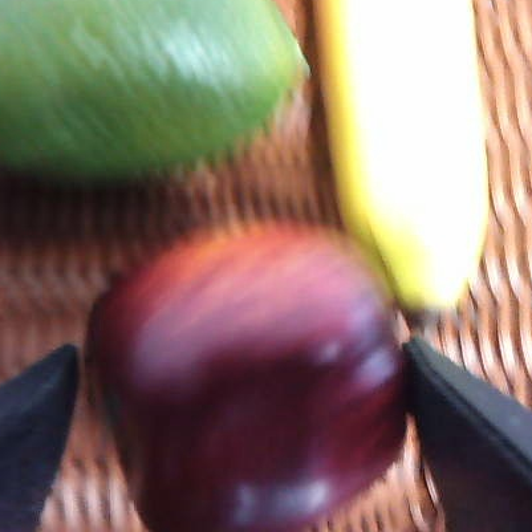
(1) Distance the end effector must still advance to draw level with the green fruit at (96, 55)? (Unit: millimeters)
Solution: Approx. 10 mm.
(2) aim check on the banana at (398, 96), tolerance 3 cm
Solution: No.
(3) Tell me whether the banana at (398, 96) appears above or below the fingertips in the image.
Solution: In the image, the banana at (398, 96) is above the fingertips.
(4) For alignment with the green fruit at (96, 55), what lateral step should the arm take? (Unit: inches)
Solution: Roughly 1.1 in to the left.
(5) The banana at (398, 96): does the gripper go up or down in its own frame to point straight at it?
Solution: Move the gripper up.
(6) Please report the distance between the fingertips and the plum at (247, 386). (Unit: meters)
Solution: 0.024 m, roughly.
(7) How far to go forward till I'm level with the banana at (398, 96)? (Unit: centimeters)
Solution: I'd say 4.4 cm.
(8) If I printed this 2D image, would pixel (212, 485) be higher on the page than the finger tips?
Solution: No.
